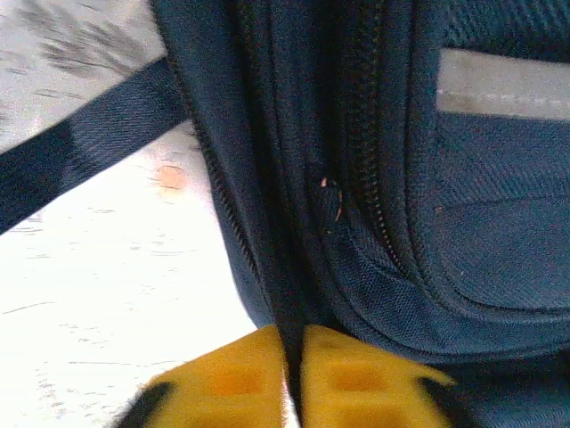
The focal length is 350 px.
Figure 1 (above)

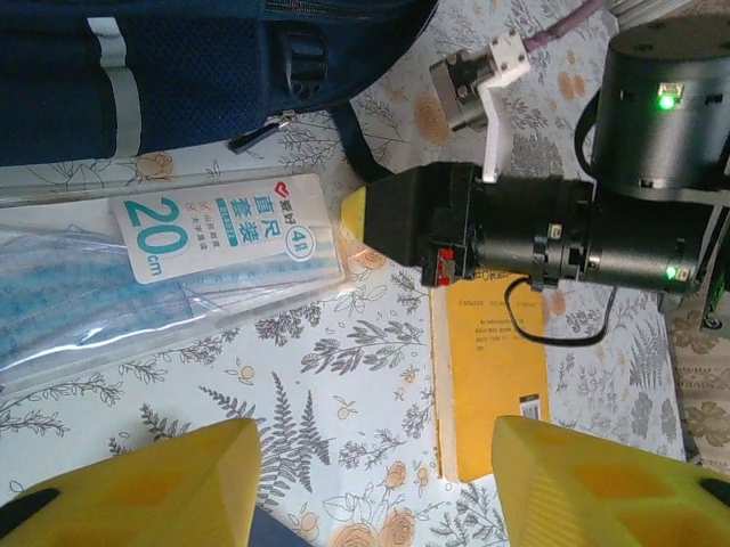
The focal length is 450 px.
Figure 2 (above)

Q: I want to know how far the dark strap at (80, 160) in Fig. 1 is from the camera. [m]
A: Roughly 0.146 metres from the viewpoint.
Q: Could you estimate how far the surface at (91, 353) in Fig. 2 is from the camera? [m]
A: 0.209 metres, roughly.
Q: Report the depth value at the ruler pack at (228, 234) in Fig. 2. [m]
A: Around 0.255 metres.
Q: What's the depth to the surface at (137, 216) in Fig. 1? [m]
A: Approximately 0.158 metres.
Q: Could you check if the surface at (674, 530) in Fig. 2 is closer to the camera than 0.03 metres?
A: No.
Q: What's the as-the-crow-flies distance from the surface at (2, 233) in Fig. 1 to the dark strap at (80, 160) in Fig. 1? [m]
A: It comes to 0.044 metres.
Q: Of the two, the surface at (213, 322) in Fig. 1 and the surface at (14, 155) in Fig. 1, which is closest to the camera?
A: The nearer one is the surface at (14, 155) in Fig. 1.
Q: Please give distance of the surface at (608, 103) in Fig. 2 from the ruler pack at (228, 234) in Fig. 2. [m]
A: Looks like 0.200 metres.
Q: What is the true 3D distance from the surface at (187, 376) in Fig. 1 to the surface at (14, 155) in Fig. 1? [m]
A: Around 0.129 metres.
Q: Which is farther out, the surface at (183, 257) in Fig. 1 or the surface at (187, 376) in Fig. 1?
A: I'd go with the surface at (183, 257) in Fig. 1.
